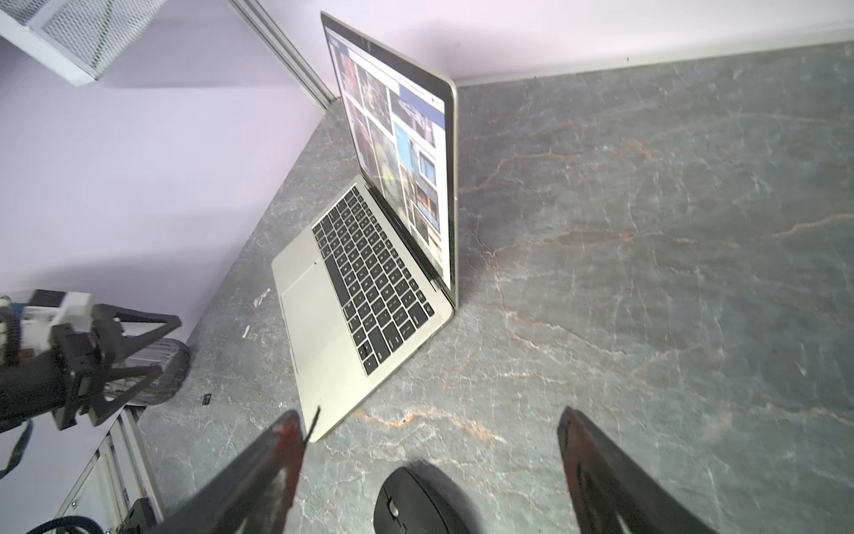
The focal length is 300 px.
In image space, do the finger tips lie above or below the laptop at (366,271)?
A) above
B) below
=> B)
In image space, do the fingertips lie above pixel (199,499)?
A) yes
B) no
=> A)
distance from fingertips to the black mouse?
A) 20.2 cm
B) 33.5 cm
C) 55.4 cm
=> A)
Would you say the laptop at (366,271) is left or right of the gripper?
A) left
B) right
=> A)
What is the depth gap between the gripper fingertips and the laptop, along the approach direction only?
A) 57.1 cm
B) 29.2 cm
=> B)
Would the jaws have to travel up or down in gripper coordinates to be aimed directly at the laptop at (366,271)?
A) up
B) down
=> B)
